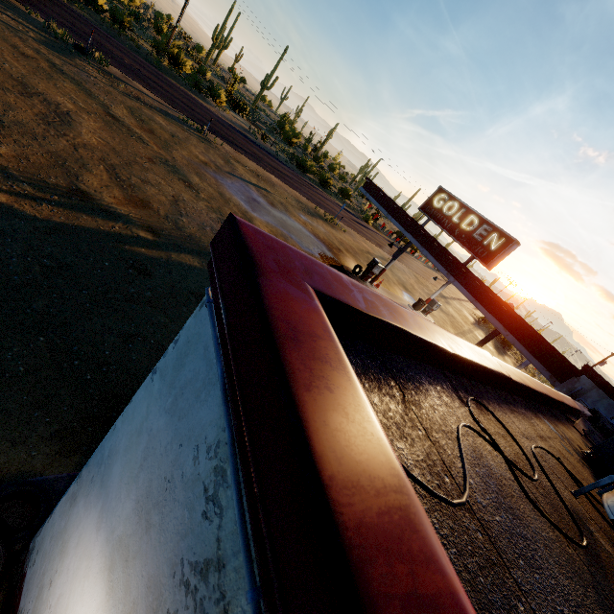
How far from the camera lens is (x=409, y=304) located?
76.5 ft

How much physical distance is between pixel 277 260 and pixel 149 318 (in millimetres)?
6199

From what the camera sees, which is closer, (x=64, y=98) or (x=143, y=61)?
(x=64, y=98)

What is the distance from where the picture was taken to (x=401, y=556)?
60 centimetres

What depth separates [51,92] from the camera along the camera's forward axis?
10789 millimetres

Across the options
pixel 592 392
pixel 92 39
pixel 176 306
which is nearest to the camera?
pixel 176 306

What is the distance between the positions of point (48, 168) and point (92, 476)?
9280 millimetres

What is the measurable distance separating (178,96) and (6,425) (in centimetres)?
2571

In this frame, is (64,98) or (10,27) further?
(10,27)

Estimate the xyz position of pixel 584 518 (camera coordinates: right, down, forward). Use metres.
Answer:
(1.81, 1.38, 2.01)

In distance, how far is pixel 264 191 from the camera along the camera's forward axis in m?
19.6

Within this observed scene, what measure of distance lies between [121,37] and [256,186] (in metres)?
18.4

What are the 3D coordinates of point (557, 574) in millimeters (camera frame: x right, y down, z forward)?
(1040, 1107, 1272)

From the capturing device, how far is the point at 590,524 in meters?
2.00

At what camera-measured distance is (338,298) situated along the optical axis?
55.8 inches

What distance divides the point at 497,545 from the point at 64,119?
14.4m

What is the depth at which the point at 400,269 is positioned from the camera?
32.7 metres

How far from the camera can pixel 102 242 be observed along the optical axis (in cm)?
732

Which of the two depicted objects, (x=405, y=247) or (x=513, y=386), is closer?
(x=513, y=386)

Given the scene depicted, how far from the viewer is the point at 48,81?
11312 millimetres

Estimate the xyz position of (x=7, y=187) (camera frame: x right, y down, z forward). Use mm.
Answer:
(-6489, -2585, 6645)

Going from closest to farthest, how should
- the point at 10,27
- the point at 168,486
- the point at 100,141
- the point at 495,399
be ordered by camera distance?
the point at 168,486, the point at 495,399, the point at 100,141, the point at 10,27

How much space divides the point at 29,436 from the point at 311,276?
15.4 feet
